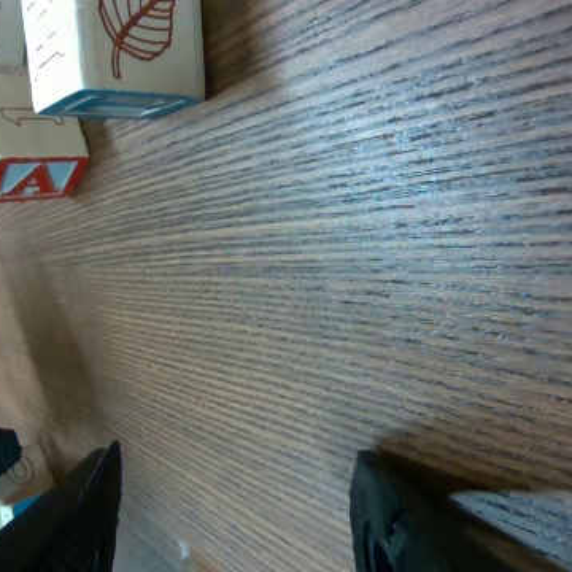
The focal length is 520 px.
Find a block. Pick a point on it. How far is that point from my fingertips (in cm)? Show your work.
Where the fingertips would meet: pixel (237, 474), depth ≈ 9.5 cm
Block: pixel (26, 145), depth ≈ 15.7 cm
Forward = object depth − fingertip depth = 15.7 − 9.5 = 6.2 cm
Right of the fingertips ≈ -6.4 cm
Down from the fingertips ≈ -7.7 cm
Straight-line distance = √(forward² + right² + down²) = √(6.2² + (-6.4)² + (-7.7)²) = 11.8 cm
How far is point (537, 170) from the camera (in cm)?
6.4
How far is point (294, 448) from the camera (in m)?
0.111
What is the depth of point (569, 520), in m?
0.068
